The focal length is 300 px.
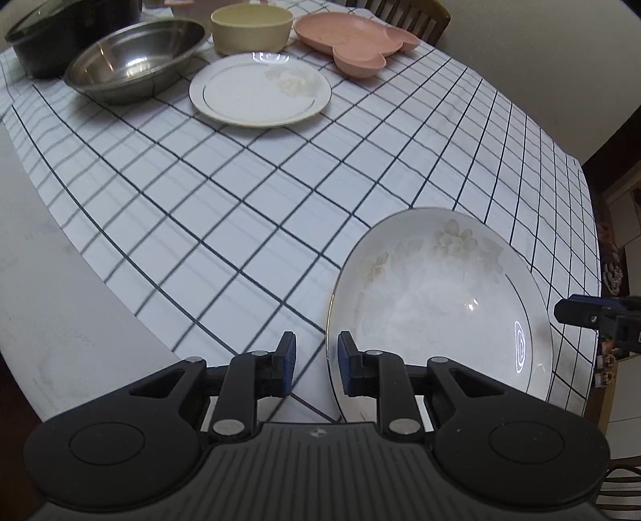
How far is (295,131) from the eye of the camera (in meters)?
0.272

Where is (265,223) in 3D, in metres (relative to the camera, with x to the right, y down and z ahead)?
(-0.040, -0.034, 0.226)

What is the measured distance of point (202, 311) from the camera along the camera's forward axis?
0.190 metres

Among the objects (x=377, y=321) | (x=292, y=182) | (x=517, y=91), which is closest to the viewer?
(x=377, y=321)

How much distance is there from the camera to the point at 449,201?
0.275 meters

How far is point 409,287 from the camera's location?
21.9 cm

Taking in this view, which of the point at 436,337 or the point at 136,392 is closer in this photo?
the point at 136,392

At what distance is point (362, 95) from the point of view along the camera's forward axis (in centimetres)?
32.1

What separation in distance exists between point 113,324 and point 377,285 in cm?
19.0

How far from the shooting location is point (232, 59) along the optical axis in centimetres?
29.1

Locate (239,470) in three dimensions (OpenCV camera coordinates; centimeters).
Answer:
(-1.5, 3.8, 4.5)

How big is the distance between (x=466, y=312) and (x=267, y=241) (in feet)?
0.554

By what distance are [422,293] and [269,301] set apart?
116 mm

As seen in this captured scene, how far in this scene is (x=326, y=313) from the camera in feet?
0.678

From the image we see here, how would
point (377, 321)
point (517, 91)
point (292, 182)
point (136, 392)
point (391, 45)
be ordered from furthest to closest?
point (517, 91) > point (391, 45) > point (292, 182) > point (377, 321) > point (136, 392)

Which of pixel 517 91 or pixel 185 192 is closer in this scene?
pixel 185 192

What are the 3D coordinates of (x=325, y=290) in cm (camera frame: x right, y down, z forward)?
(0.5, 1.6, 21.3)

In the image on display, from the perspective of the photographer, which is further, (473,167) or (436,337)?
(473,167)

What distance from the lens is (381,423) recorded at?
0.201 feet

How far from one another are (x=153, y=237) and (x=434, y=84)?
441mm

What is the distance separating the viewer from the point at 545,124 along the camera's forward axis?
837mm

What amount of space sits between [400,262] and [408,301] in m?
0.030

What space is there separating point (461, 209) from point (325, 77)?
8.38 inches
